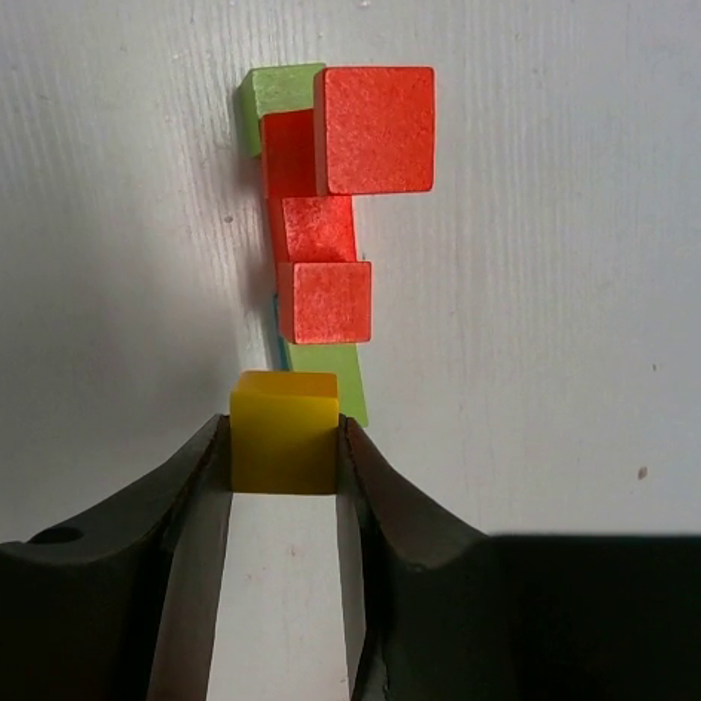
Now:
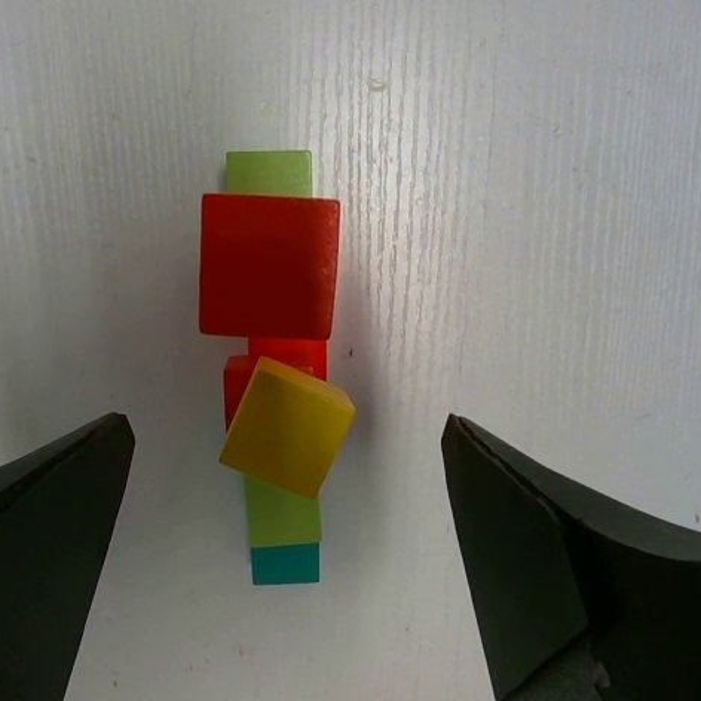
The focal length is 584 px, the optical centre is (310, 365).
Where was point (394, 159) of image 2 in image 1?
hidden
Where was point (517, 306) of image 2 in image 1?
[499, 197]
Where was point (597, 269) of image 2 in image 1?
[560, 157]
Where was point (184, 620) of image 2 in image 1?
[240, 532]
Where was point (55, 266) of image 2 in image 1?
[79, 203]
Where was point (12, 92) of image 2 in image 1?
[15, 28]
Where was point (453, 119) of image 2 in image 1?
[431, 30]
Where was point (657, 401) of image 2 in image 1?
[616, 269]
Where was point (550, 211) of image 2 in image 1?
[518, 109]
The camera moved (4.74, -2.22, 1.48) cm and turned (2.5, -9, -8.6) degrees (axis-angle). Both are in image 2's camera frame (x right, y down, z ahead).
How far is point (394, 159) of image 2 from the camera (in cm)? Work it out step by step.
Match in image 1: hidden, so can't triangulate
Estimated depth ≈ 19.4 cm
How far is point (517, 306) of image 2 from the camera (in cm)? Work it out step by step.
Match in image 1: (499, 197)
Lens distortion: small
With the camera's turn undone = (499, 197) rotated by (-2.5, 9, 8.6) degrees = (627, 252)
Parallax in x = 627 - 517 = 110 px
Pixels from centre = 627 - 310 = 317 px
Depth = (focal length * move right - pixels from centre * move ahead) / parallax = (584 * 4.74 - 317 * 1.48) / 110 = (2768.16 - 469.16) / 110 = 2299 / 110 = 20.9 cm
